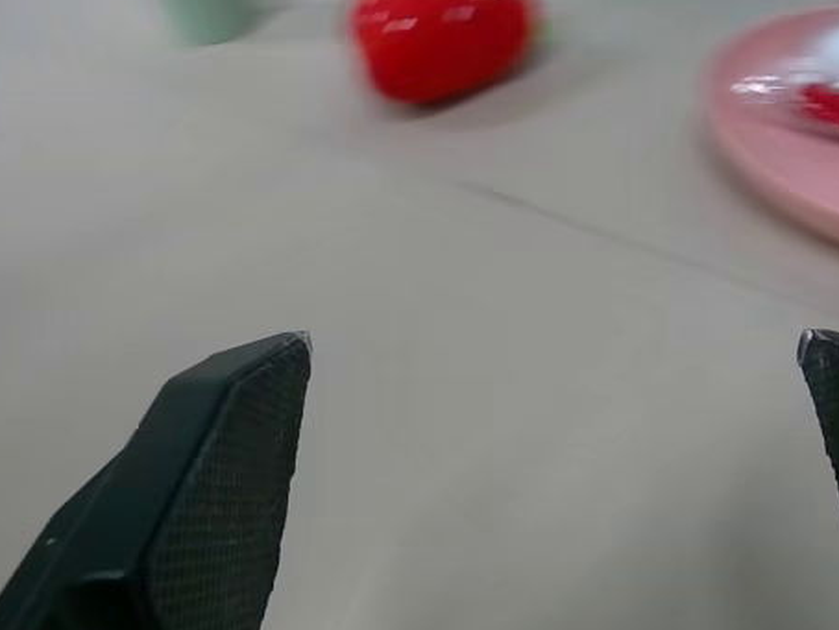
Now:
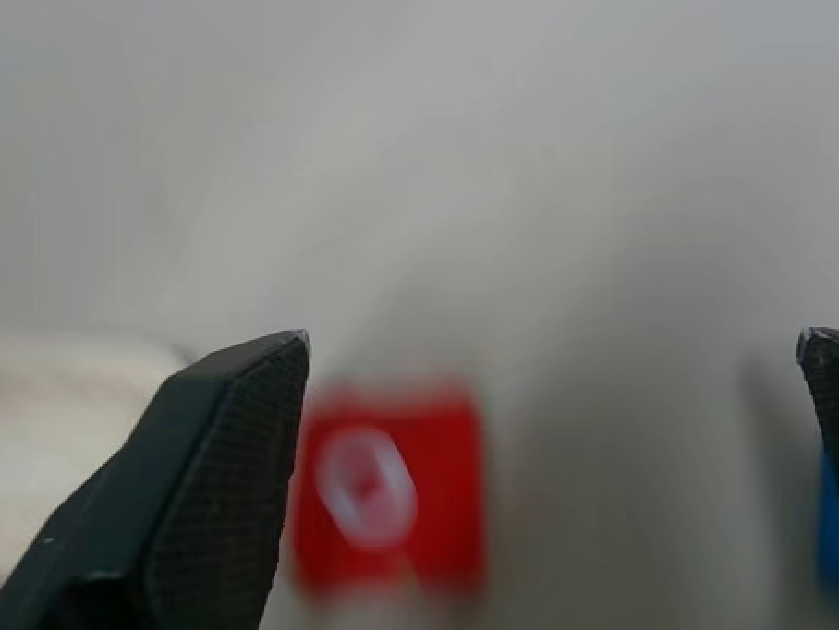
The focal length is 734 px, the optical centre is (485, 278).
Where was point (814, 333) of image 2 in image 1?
on the gripper
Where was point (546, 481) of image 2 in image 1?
out of view
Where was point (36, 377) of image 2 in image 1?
out of view
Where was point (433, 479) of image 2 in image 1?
out of view
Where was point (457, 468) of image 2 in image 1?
out of view
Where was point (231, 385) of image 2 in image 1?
on the gripper
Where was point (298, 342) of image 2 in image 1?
on the gripper
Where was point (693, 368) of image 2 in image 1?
out of view
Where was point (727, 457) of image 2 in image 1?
out of view
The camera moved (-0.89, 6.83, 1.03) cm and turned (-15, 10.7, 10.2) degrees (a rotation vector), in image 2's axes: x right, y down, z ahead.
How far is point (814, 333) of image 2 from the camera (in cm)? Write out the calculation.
In image 1: it moves with the camera, so can't triangulate
Depth ≈ 9.9 cm
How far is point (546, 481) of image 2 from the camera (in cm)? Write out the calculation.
In image 1: out of view, so can't triangulate
Depth ≈ 12.0 cm
